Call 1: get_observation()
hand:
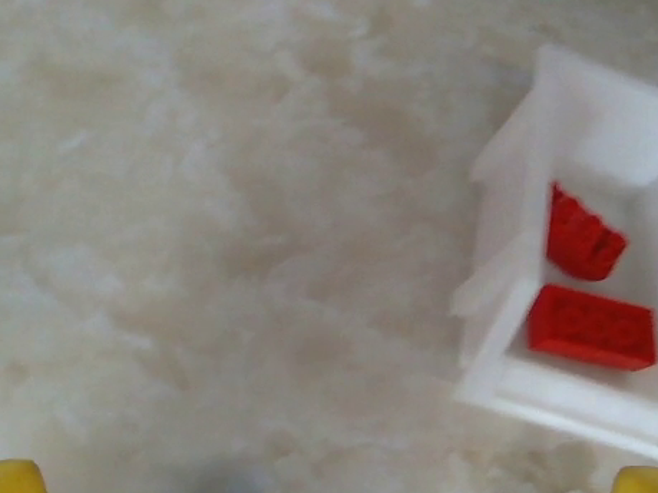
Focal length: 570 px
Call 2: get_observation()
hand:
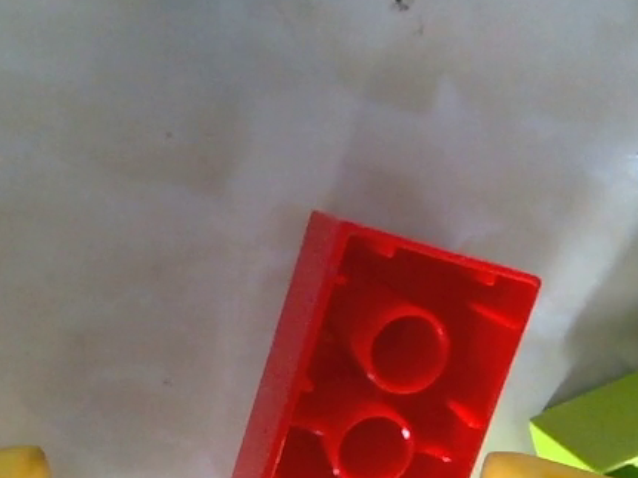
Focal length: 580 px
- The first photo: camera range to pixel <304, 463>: 255 mm
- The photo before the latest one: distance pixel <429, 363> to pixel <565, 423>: 70 mm
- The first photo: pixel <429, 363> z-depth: 291 mm
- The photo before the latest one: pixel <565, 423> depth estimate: 261 mm
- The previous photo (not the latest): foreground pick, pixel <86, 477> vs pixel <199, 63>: Pixel <86, 477>
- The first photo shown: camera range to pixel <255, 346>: 275 mm
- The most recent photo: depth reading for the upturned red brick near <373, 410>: 90 mm
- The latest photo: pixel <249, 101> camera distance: 97 mm
